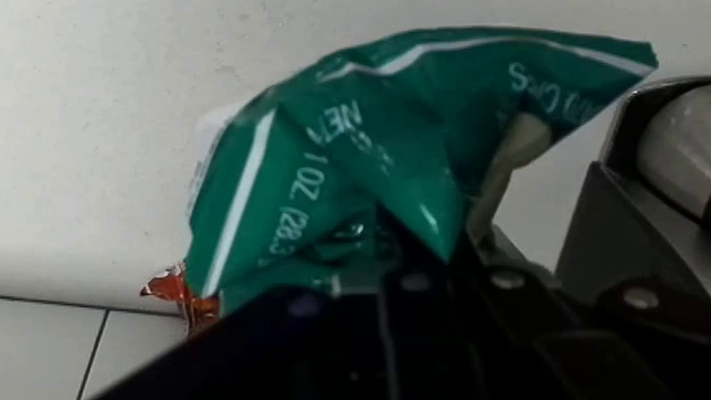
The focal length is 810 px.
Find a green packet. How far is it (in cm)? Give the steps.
Pixel: (367, 138)
Endpoints: (377, 41), (450, 254)
Size in the image = sqrt((450 - 377)^2 + (254 - 41)^2) = 225 px
Real size: about 4.1 cm
Depth = focal length * real size / size in the image = 810 * 4.1 / 225 = 14.8 cm
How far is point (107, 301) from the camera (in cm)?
97.3
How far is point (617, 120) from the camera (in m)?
0.819
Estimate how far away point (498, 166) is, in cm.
13.9
